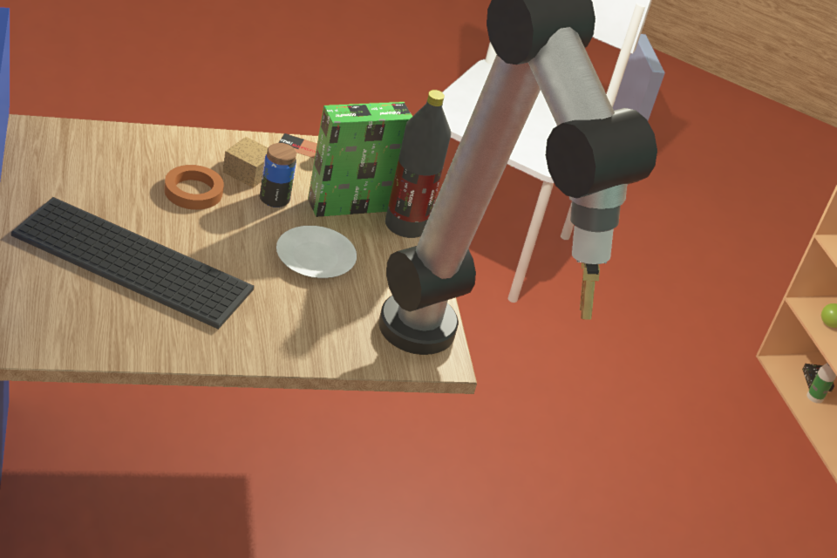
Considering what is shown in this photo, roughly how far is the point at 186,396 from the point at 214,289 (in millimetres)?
1040

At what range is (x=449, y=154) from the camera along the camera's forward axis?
453.5 centimetres

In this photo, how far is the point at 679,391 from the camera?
387.1 centimetres

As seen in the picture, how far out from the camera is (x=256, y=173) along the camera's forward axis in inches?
109.54

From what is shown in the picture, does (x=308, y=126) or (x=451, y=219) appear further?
(x=308, y=126)

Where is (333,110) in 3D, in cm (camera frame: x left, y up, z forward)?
(16.2, 32.1, 265.7)

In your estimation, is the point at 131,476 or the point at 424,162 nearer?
the point at 424,162

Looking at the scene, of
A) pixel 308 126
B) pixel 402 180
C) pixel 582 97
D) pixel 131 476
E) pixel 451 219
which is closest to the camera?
pixel 582 97

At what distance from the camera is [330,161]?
268.5cm

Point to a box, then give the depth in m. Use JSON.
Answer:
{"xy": [357, 158], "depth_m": 2.703}

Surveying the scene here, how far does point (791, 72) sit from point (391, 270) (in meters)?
3.082

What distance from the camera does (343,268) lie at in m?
2.645

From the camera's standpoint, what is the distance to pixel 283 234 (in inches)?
105.62

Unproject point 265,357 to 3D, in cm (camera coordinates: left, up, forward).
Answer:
(26.7, -13.8, 244.1)

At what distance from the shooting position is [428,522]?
10.964 feet

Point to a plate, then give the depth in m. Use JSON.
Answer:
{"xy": [316, 251], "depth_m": 2.682}

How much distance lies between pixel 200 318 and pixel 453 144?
87.84 inches

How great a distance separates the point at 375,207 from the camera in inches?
110.49

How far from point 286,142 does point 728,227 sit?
2.037m
